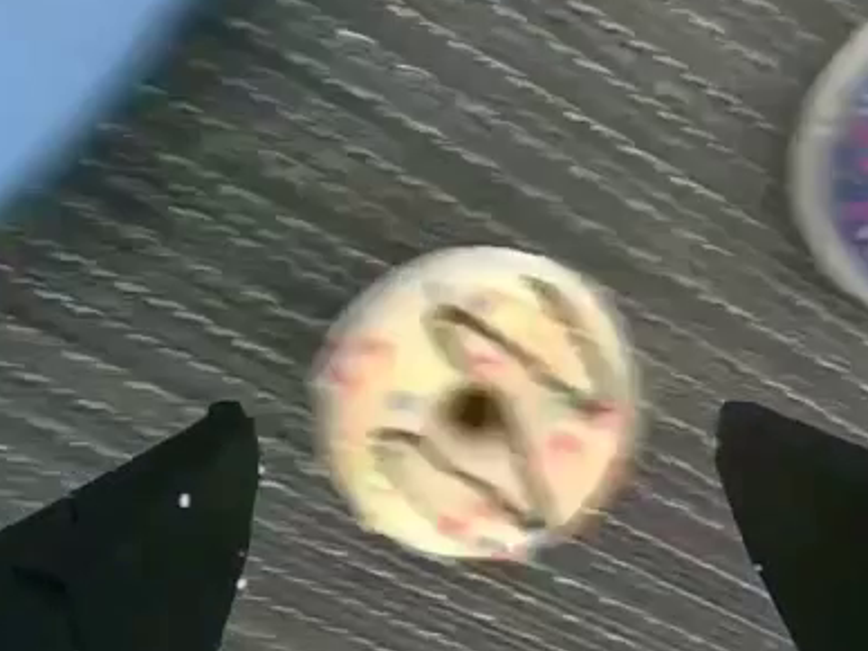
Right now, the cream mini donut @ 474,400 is 0.7 cm from the gripper tips.
